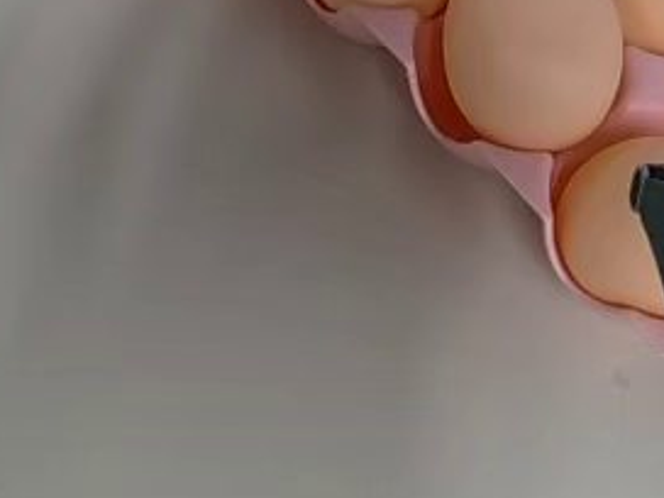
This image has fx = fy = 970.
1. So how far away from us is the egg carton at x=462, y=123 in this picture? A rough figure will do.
Approximately 0.22 meters.
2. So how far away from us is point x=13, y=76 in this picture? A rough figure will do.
Approximately 0.25 meters.
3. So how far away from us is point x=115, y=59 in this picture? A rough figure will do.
Approximately 0.25 meters.
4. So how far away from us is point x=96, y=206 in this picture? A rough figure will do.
Approximately 0.23 meters.
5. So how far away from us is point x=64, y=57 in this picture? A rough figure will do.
Approximately 0.25 meters.
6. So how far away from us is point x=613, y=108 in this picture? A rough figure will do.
Approximately 0.21 meters.
